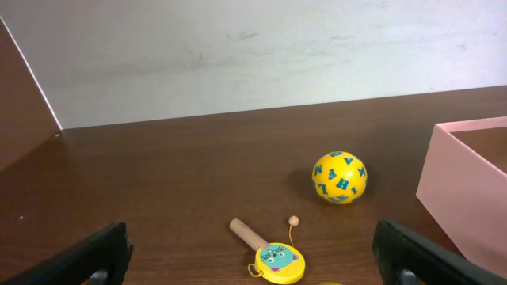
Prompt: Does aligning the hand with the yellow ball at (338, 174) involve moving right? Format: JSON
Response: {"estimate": true}

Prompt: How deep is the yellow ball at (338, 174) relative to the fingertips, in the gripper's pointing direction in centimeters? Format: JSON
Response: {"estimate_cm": 19.5}

